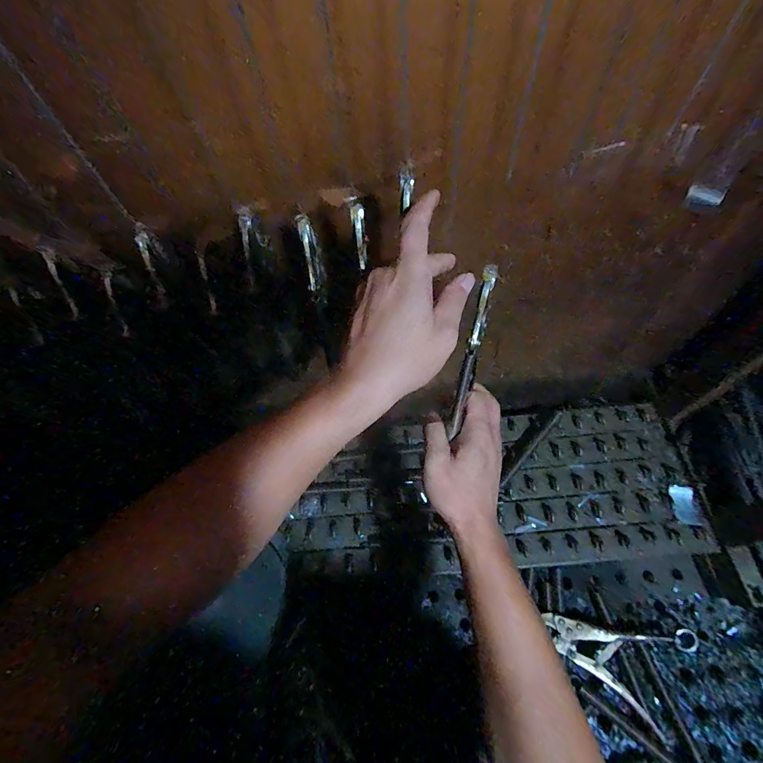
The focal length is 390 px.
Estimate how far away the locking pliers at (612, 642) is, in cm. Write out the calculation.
Opposite edges: (542, 613), (666, 744)
True size parallel to the image plane: about 31.0 cm
Size in pixels = sqrt((666 - 542)^2 + (744 - 613)^2) = 180 px
Depth = focal length * true size / size in pixels = 390 * 31.0 / 180 = 67.2 cm
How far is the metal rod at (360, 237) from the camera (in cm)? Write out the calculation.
Opposite edges: (356, 202), (363, 272)
True size parallel to the image plane: about 6.0 cm
Size in pixels = sqrt((363 - 356)^2 + (272 - 202)^2) = 70 px
Depth = focal length * true size / size in pixels = 390 * 6.0 / 70 = 33.4 cm
